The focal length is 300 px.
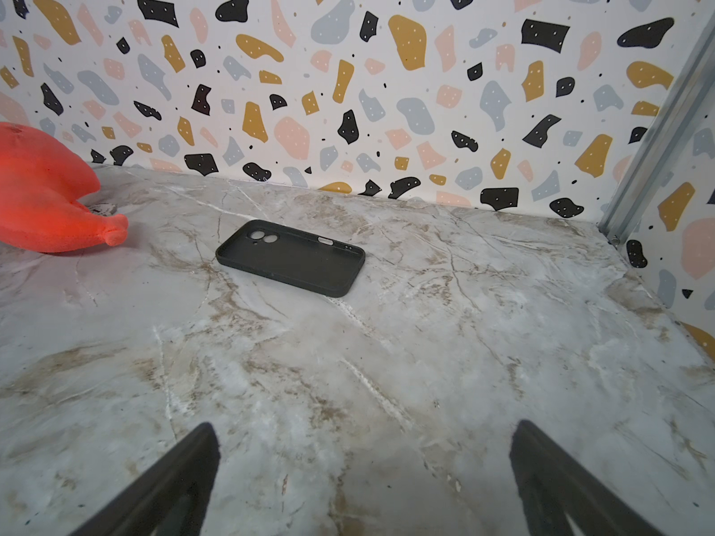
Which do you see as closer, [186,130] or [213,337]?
[213,337]

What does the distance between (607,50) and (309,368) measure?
0.470 meters

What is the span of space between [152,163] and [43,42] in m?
0.196

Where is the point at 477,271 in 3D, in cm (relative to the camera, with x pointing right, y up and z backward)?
(13.1, -0.3, -32.5)

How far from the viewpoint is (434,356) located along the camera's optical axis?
24.0 cm

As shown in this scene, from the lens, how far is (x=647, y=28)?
32.6 centimetres

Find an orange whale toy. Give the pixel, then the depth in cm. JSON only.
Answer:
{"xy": [22, 185], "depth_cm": 30.0}

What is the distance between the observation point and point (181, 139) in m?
0.510

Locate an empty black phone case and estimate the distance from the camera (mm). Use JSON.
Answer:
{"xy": [291, 257], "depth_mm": 331}

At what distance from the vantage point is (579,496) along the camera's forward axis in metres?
0.065

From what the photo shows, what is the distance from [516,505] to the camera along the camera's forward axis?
167mm

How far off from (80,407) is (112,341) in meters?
0.051

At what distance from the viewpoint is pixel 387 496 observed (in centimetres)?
16.9

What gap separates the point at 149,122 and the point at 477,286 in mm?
560

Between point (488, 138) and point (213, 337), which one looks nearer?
point (213, 337)

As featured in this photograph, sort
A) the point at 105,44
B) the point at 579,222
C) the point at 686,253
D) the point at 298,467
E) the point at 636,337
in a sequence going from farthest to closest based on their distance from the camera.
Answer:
1. the point at 105,44
2. the point at 579,222
3. the point at 686,253
4. the point at 636,337
5. the point at 298,467

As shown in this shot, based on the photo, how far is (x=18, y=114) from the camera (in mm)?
537

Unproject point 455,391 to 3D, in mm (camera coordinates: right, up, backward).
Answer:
(72, -84, -217)

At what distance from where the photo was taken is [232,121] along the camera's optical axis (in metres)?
0.479
